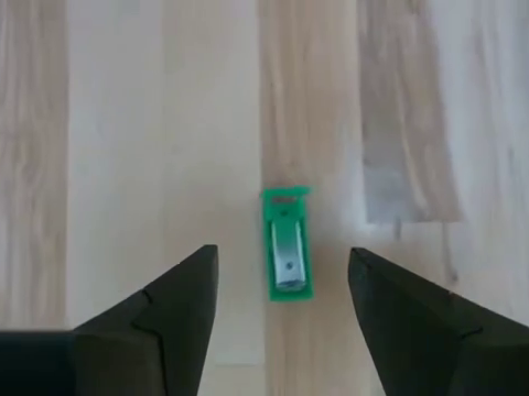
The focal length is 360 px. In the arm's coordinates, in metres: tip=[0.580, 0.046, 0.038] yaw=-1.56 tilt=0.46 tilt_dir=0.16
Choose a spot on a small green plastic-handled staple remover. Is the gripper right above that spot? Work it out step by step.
Small green plastic-handled staple remover: pixel (290, 281)
Going straight down, the gripper lands at: (283, 255)
Error right in the image ≈ 0.003 m
Error up in the image ≈ -0.010 m
Image right, in the arm's axes = (cos(yaw), sin(yaw)) = (cos(-1.56), sin(-1.56)) = (0.011, -1.000)
Image up, in the arm's axes = (-sin(yaw), cos(yaw)) = (1.000, 0.011)
Move = error right × image right + error up × image up = 0.003 × (0.011, -1.000) + (-0.010) × (1.000, 0.011) = (-0.010, -0.003) m
Target = tip + move = (0.580, 0.046) + (-0.010, -0.003) = (0.570, 0.043) m
Length of the move = √((-0.010)² + (-0.003)²) = 0.010 m
Lined up (within 0.02 m)? 0.010 < 0.02, so yes
